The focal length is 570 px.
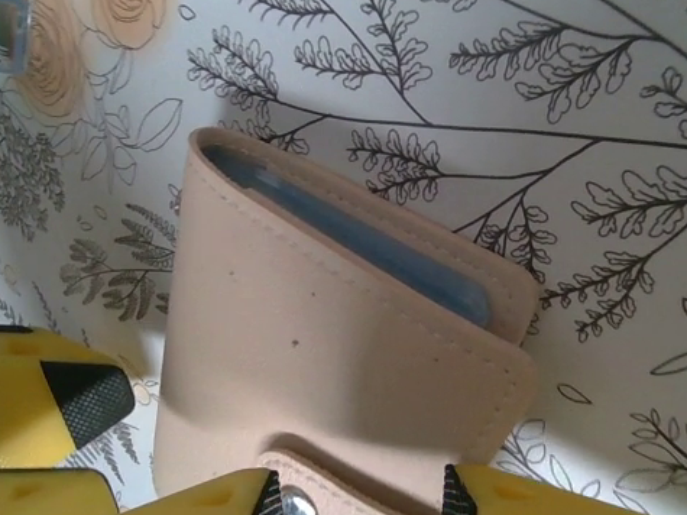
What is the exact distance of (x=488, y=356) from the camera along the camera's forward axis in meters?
0.083

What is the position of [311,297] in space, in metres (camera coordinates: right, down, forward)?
(-0.005, 0.007, 0.095)

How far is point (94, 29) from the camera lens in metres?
0.137

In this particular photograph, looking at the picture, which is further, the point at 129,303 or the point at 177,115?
the point at 129,303

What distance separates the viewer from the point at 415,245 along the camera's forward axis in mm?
99

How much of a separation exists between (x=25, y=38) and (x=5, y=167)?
4.8 centimetres

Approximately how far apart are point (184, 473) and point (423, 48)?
114 millimetres

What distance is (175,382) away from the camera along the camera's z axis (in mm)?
128

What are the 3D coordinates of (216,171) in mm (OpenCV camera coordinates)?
(-23, -15, 101)

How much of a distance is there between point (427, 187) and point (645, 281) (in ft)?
0.124

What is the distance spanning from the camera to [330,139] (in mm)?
107

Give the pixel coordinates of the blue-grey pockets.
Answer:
[352, 240]

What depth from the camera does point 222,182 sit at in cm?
10.0

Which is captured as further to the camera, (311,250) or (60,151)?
(60,151)

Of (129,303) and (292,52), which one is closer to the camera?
(292,52)

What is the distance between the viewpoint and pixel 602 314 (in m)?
0.087

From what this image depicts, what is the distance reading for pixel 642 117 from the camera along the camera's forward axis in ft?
0.251

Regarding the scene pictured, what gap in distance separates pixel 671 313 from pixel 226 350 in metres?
0.078
